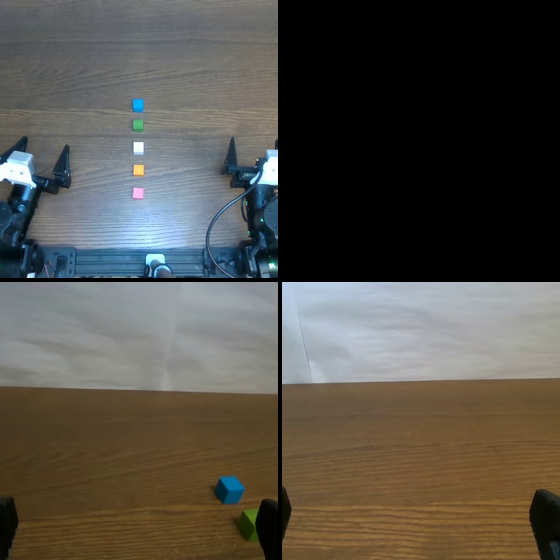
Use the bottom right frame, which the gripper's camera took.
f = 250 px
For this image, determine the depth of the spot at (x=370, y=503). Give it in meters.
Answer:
Close to 0.313m.
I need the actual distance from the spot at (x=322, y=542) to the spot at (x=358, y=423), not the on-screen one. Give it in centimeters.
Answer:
roughly 24.1cm
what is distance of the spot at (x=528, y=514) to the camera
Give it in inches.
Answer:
I'd estimate 12.0in.
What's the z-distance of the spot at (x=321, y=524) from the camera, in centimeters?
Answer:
Roughly 28.4cm from the viewpoint.
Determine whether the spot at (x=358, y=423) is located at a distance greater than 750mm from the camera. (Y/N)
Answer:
N
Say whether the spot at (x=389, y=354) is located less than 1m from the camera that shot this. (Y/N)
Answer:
Y
